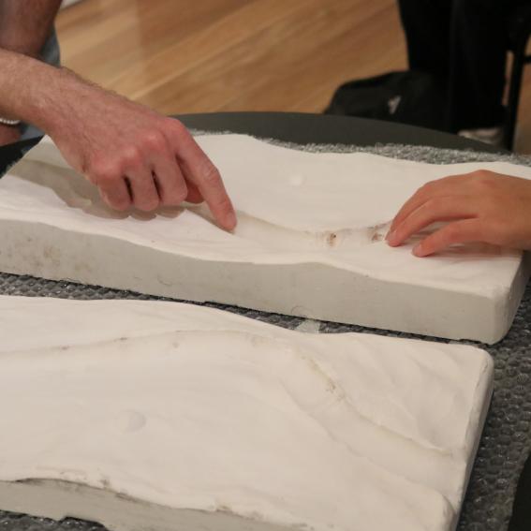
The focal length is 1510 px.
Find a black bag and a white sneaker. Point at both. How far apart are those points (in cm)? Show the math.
Black bag: at (393, 99), depth ≈ 437.6 cm
White sneaker: at (484, 136), depth ≈ 436.6 cm
Offset across the image ≈ 28.3 cm
Depth offset = 437.6 − 436.6 = 1.0 cm
Distance = √(offset across the image² + depth offset²) = √(28.3² + 1.0²) = 28.3 cm
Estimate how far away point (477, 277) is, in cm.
269.8
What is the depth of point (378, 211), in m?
2.89
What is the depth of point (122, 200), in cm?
286.5
